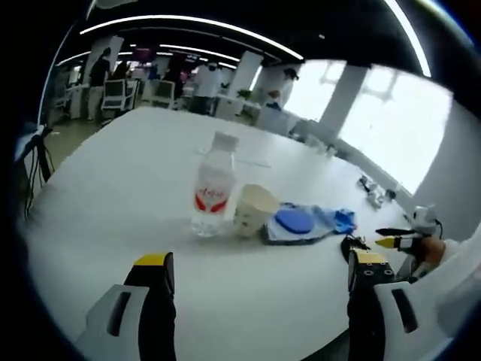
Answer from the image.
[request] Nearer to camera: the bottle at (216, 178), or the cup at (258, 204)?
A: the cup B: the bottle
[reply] B
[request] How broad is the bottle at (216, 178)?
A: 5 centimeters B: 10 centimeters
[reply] A
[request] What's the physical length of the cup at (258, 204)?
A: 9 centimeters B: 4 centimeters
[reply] A
